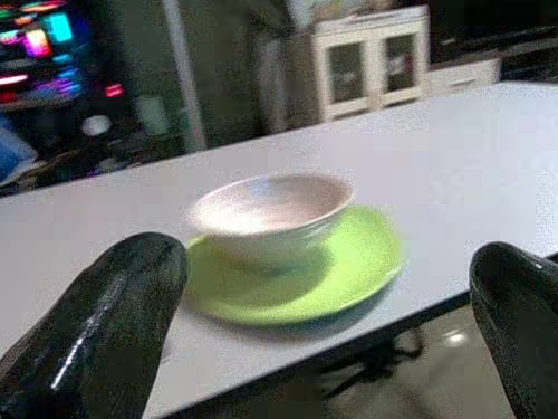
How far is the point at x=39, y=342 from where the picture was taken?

2.5 inches.

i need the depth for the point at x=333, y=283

15.3 inches.

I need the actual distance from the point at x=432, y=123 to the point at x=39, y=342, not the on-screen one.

35.5 inches.

